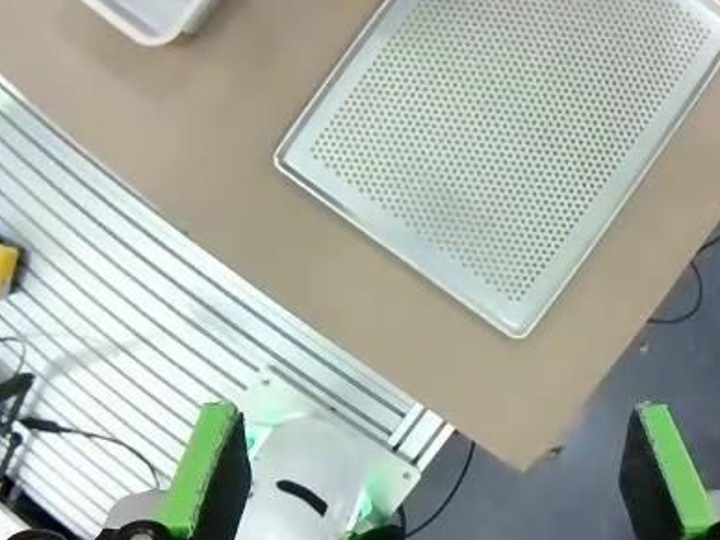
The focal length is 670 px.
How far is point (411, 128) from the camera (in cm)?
65.1
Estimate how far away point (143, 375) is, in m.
0.815
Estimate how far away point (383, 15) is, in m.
0.641
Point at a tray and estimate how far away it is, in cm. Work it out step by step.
Location: (509, 90)
Endpoints: (386, 0), (637, 185)
Apparent span = sqrt((637 - 386)^2 + (185 - 0)^2) = 312 px
Actual span: about 30.7 cm
Depth = focal length * actual span / apparent span = 670 * 30.7 / 312 = 65.9 cm
